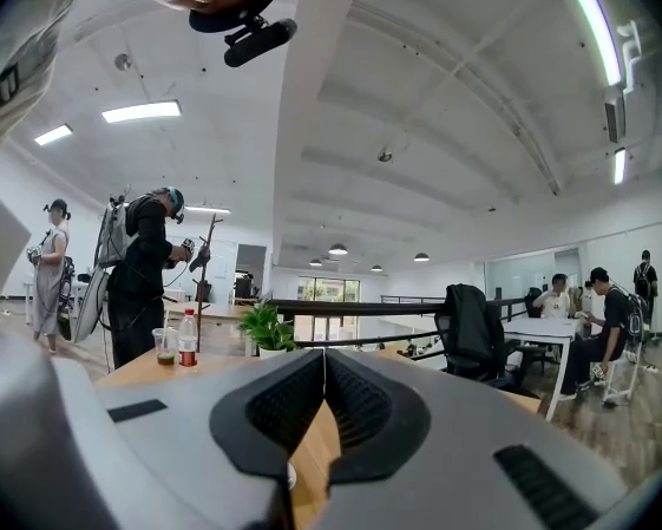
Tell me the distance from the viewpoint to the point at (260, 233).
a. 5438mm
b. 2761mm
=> a.
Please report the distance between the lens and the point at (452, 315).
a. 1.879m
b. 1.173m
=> b.
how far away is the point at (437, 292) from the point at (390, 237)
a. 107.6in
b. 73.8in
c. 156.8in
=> a.
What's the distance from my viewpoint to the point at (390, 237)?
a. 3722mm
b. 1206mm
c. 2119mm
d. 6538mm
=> d.
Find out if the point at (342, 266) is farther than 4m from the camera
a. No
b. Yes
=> b.
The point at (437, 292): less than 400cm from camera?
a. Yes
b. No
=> b.
